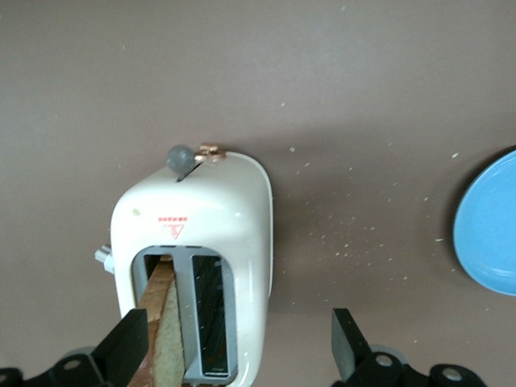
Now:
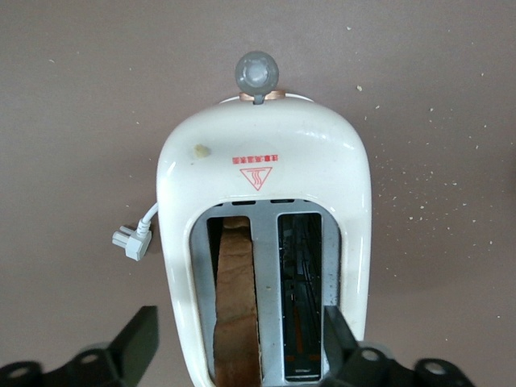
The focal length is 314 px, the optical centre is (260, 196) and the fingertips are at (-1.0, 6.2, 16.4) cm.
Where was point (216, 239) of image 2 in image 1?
[152, 269]
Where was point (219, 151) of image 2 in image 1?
[149, 212]
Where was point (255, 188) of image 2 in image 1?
[174, 237]
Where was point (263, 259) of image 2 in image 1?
[182, 284]
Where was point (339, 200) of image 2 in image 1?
[230, 249]
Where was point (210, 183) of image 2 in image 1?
[144, 232]
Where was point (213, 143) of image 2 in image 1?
[145, 207]
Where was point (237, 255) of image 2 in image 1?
[159, 282]
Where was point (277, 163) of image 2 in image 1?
[187, 222]
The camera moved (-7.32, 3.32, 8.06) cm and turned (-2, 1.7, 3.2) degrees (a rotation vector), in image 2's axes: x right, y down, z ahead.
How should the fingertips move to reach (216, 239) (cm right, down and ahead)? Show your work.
Match in image 1: (152, 269)
Lens distortion: small
Corrected for the turn = (152, 269) rotated by (2, -1.7, -3.2) degrees = (146, 264)
Shift in x = 146 - 216 = -70 px
Pixels from centre = 146 - 260 = -114 px
Depth = (focal length * move right - pixels from centre * move ahead) / shift = (314 * (-7.32) - (-114) * 8.06) / (-70) = (-2298.48 - (-918.84)) / (-70) = -1379.64 / (-70) = 19.7 cm
Right of the camera = (x - centre x) * depth / focal length = (216 - 260) * 19.7 / 314 = -2.8 cm
Down from the camera = (y - centre y) * depth / focal length = (239 - 196) * 19.7 / 314 = 2.7 cm
Offset = (right, down, depth) - fingertips = (-2.8, 2.7, 19.7) - (-1.0, 6.2, 16.4) = (-1.8, -3.5, 3.3) cm
Would the fingertips close on that exact spot? no
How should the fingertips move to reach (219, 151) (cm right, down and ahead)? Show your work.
Match in image 1: (149, 212)
Lens distortion: small
Corrected for the turn = (149, 212) rotated by (2, -1.7, -3.2) degrees = (139, 208)
Shift in x = 139 - 219 = -80 px
Pixels from centre = 139 - 260 = -121 px
Depth = (focal length * move right - pixels from centre * move ahead) / shift = (314 * (-7.32) - (-121) * 8.06) / (-80) = (-2298.48 - (-975.26)) / (-80) = -1323.22 / (-80) = 16.5 cm
Right of the camera = (x - centre x) * depth / focal length = (219 - 260) * 16.5 / 314 = -2.2 cm
Down from the camera = (y - centre y) * depth / focal length = (151 - 196) * 16.5 / 314 = -2.4 cm
Offset = (right, down, depth) - fingertips = (-2.2, -2.4, 16.5) - (-1.0, 6.2, 16.4) = (-1.2, -8.6, 0.1) cm
Would the fingertips close on that exact spot? no
